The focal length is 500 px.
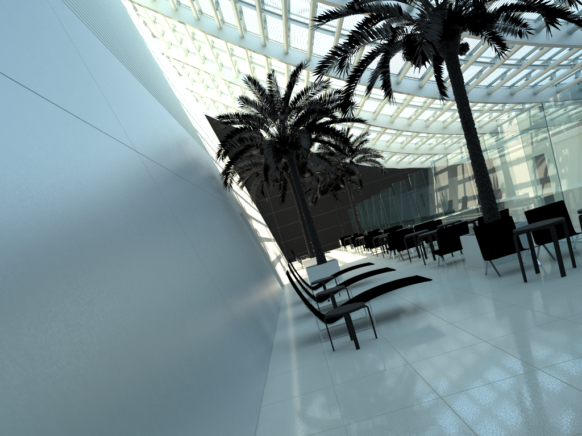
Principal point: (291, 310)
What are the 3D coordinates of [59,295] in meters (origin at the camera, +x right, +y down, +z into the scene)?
(-1.16, -0.07, 2.49)

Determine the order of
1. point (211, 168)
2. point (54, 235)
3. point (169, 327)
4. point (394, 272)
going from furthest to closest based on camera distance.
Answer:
point (211, 168)
point (394, 272)
point (169, 327)
point (54, 235)

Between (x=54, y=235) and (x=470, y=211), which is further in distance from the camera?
(x=470, y=211)

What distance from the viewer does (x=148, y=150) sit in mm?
7040

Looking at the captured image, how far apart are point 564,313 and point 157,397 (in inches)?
173

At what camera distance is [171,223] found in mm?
5895

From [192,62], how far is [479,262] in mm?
22364

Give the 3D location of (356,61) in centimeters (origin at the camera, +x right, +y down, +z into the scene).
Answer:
(252, -964, 1921)

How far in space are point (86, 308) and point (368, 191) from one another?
38.7m

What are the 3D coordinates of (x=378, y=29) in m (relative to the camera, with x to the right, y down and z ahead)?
(1.66, -5.32, 9.40)

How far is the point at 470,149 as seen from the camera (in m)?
9.73

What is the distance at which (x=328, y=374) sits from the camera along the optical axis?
567 cm

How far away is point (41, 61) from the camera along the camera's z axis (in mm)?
4354

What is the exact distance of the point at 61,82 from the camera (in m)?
4.61

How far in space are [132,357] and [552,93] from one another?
76.2 ft

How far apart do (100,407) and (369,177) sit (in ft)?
129

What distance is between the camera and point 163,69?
20390 mm

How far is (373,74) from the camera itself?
36.6 feet

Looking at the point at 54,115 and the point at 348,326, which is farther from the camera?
the point at 348,326

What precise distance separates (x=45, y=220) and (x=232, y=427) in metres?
2.08

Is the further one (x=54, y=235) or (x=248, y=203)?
(x=248, y=203)

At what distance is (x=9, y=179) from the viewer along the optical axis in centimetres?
263

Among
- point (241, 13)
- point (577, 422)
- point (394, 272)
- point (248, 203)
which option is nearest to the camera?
point (577, 422)
